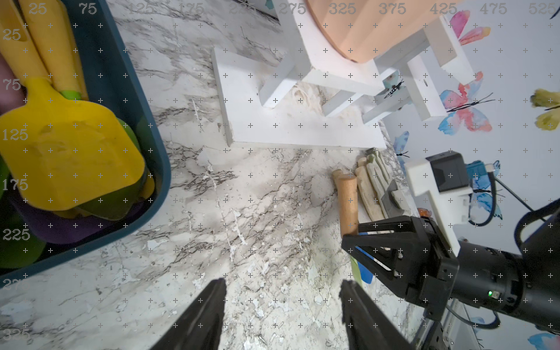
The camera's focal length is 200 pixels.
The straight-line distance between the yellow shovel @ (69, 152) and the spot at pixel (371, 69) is 31.8 centimeters.
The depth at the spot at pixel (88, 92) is 20.1 centimeters.
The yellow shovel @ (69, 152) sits 15.6 centimeters from the camera.
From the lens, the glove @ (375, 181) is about 46.2 centimeters away.
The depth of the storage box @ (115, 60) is 18.5 centimeters.
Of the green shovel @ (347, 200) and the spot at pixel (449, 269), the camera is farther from the green shovel @ (347, 200).
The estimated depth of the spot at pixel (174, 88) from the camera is 26.2 centimeters.
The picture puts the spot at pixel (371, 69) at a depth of 25.0 centimeters.
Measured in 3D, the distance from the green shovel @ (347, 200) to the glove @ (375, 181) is 27.7 centimeters.
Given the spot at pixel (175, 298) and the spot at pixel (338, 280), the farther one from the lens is the spot at pixel (338, 280).
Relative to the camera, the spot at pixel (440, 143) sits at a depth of 61.6 centimeters.
